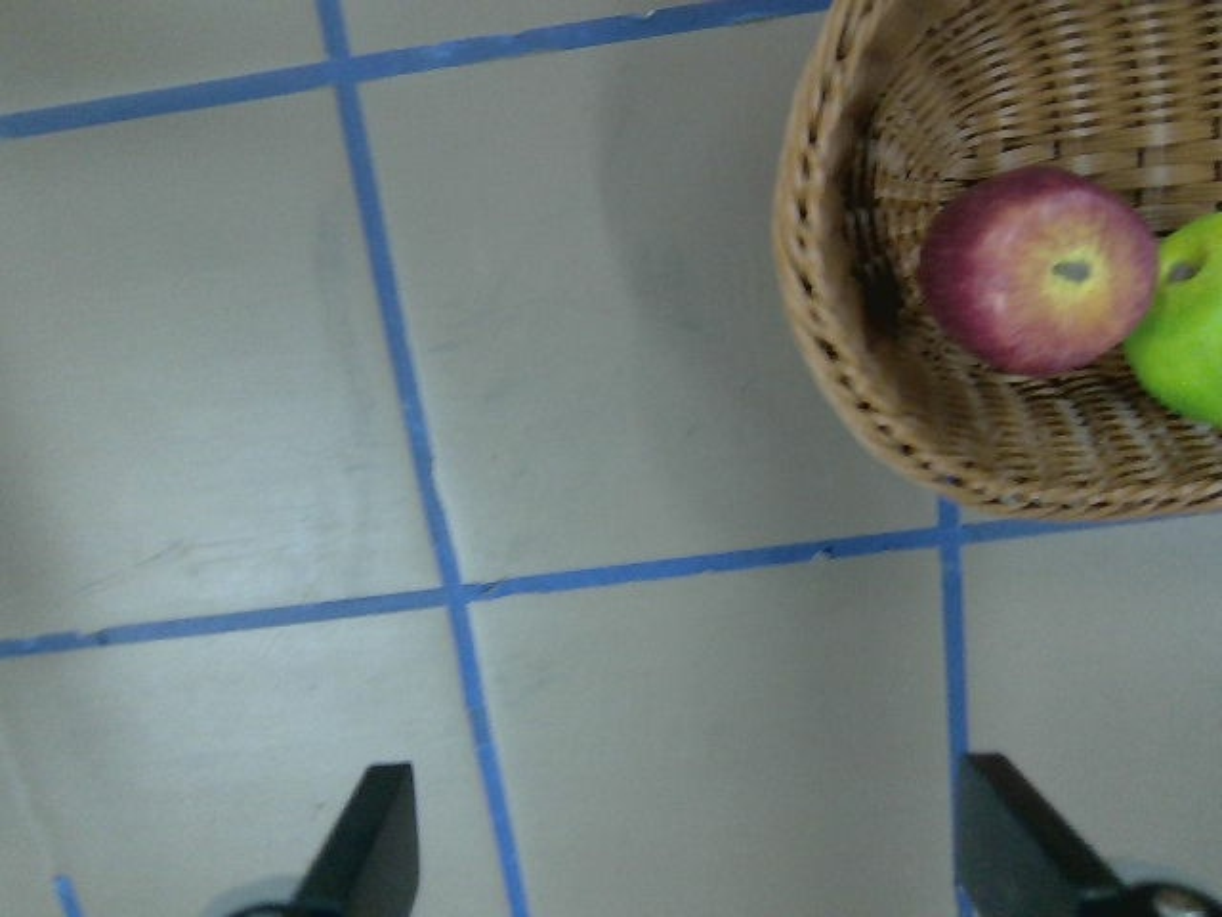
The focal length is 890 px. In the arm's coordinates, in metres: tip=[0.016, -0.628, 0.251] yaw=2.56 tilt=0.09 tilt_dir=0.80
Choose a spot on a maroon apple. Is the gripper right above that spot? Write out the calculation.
Maroon apple: at (1037, 276)
Spot straight below the gripper: (654, 480)
Gap right in the image ≈ 0.135 m
Gap up in the image ≈ 0.088 m
Image right, in the arm's axes = (cos(yaw), sin(yaw)) = (cos(2.56), sin(2.56)) = (-0.836, 0.549)
Image up, in the arm's axes = (-sin(yaw), cos(yaw)) = (-0.549, -0.836)
Move = gap right × image right + gap up × image up = 0.135 × (-0.836, 0.549) + 0.088 × (-0.549, -0.836) = (-0.161, 0.001) m
Goal = tip + move = (0.016, -0.628) + (-0.161, 0.001) = (-0.145, -0.627) m
Distance to move = √((-0.161)² + 0.001²) = 0.161 m
Lined up (within 0.02 m)? 0.161 ≥ 0.02, so no
